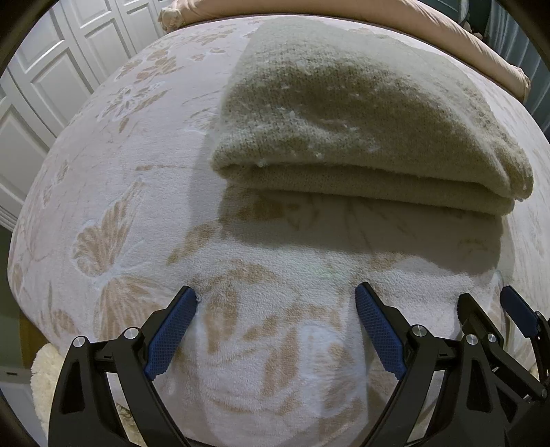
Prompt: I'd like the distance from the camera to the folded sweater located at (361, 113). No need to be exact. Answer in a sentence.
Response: Along the camera's viewing axis, the folded sweater located at (361, 113) is 83 mm out.

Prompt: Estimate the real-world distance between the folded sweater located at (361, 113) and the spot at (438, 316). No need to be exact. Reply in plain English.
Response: Straight-line distance, the folded sweater located at (361, 113) to the spot at (438, 316): 128 mm.

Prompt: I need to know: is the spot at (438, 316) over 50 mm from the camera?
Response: yes

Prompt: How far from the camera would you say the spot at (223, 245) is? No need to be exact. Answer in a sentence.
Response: From the viewpoint of this photo, the spot at (223, 245) is 119 mm away.

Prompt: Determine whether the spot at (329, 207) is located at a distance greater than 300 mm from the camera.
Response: no

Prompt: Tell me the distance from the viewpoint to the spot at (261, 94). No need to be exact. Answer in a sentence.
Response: From the look of it, the spot at (261, 94) is 85 mm from the camera.

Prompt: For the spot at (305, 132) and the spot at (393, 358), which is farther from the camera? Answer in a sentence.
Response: Comparing the spot at (393, 358) and the spot at (305, 132), the more distant object is the spot at (305, 132).

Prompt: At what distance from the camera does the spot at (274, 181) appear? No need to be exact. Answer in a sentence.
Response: The camera is separated from the spot at (274, 181) by 111 mm.

